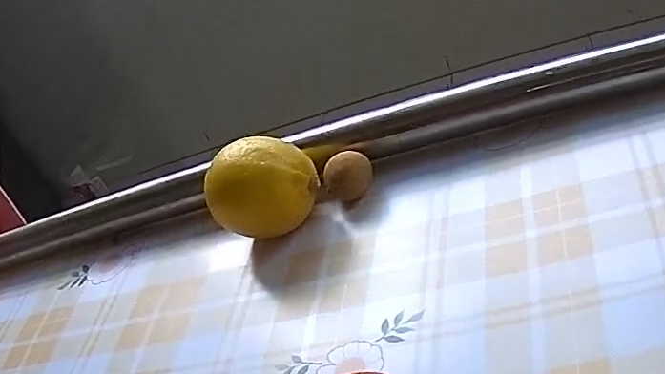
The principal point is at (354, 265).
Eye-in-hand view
From the gripper camera's point of view, where exactly is the yellow lemon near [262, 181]? Please answer with x, y, z in cm using the axes x right, y down, z forward. (-5.1, -3.1, 36.8)
